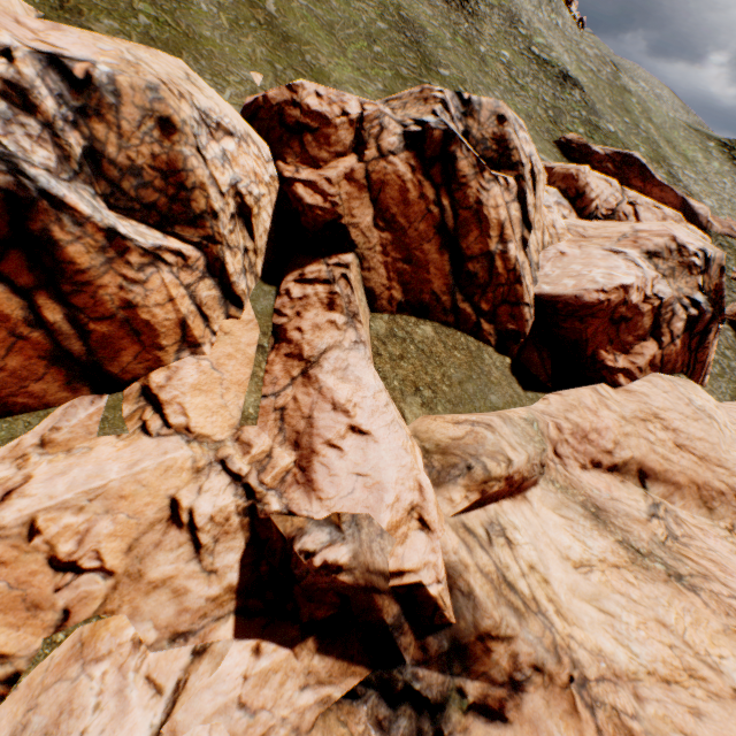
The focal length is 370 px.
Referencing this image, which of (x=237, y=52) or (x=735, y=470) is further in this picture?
(x=237, y=52)

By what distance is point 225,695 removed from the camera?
8352 mm

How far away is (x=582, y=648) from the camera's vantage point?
405 inches

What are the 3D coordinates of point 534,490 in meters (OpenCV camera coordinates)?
(6.63, 4.89, 14.68)

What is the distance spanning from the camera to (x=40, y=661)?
8.34m

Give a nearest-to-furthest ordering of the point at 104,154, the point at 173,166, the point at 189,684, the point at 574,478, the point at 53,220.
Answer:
the point at 189,684 → the point at 53,220 → the point at 104,154 → the point at 173,166 → the point at 574,478

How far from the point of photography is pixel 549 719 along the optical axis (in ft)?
30.5

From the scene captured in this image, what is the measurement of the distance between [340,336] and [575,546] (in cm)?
1138

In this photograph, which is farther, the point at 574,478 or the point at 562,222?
the point at 562,222

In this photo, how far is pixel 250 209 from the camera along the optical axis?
46.4 ft

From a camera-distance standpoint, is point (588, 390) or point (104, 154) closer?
point (104, 154)

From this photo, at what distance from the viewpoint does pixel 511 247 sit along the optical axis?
1823 cm

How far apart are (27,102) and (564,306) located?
21167 mm

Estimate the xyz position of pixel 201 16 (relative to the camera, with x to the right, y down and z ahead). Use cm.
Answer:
(-1003, -2120, 2220)

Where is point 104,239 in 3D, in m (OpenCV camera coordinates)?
(-7.04, -3.42, 9.82)

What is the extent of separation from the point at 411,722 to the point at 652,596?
8810mm

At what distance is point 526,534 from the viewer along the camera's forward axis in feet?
41.8

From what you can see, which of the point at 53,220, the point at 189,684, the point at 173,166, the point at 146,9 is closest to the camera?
the point at 189,684

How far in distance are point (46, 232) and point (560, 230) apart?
26232 millimetres

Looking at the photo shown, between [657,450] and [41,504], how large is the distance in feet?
74.1

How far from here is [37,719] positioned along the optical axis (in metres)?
7.70

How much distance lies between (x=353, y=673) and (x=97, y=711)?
5672 mm

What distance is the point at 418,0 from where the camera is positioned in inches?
1516
